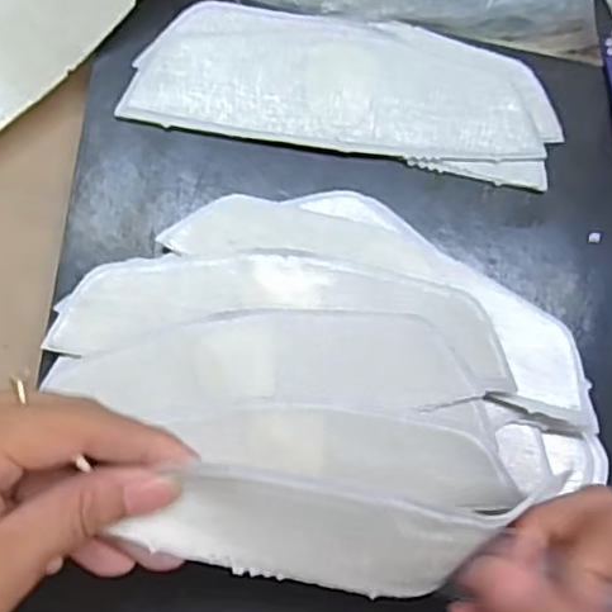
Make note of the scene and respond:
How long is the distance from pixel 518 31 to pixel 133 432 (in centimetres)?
30.7

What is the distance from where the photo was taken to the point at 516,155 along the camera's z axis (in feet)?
1.196

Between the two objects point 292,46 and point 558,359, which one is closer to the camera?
point 558,359

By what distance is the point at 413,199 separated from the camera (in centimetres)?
36.4

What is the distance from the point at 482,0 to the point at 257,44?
0.378 ft

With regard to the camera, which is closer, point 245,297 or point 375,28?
point 245,297

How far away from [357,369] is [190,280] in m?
0.083

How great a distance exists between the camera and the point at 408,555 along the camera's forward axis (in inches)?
9.61

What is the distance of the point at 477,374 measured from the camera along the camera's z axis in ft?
1.033

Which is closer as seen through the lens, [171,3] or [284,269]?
[284,269]

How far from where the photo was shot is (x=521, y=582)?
23.6 centimetres

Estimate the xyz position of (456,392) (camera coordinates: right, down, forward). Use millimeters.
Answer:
(65, 37, 316)

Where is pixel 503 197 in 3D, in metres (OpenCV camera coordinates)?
(0.098, -0.054, 0.369)

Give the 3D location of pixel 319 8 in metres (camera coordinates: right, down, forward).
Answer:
(0.007, -0.144, 0.367)

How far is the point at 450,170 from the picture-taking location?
0.366 metres

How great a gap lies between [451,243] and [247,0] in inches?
6.11

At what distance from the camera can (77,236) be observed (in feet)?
1.154

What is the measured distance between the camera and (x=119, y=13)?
34.8cm

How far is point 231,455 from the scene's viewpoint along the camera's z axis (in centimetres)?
32.0

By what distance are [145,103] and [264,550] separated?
0.216m

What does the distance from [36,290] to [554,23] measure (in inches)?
11.86
